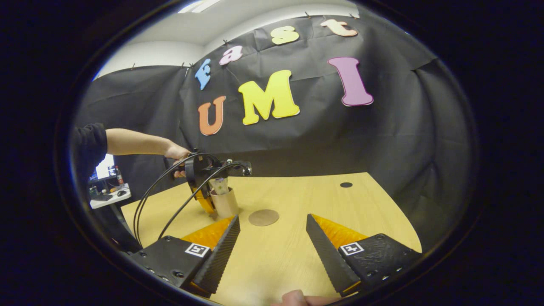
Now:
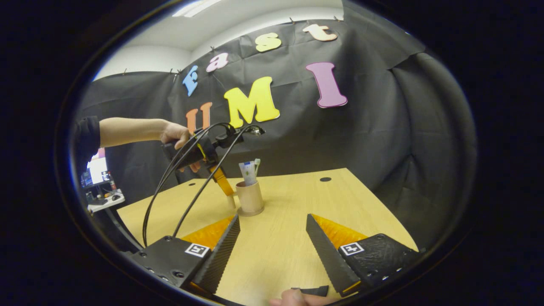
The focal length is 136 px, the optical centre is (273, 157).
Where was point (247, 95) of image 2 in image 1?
[264, 89]
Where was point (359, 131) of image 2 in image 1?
[383, 134]
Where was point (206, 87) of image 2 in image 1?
[219, 80]
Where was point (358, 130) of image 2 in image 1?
[382, 132]
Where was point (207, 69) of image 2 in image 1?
[220, 62]
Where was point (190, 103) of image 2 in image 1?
[203, 96]
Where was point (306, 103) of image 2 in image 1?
[328, 100]
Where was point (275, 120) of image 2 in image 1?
[294, 117]
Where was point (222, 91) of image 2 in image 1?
[236, 84]
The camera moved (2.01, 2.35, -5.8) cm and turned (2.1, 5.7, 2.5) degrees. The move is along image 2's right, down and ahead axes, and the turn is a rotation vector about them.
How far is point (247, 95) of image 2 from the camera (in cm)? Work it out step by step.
Match in image 1: (264, 89)
Lens distortion: too large to triangulate
Depth ≈ 73.8 cm
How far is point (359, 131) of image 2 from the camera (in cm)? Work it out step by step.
Match in image 1: (383, 134)
Lens distortion: too large to triangulate
Depth ≈ 57.5 cm
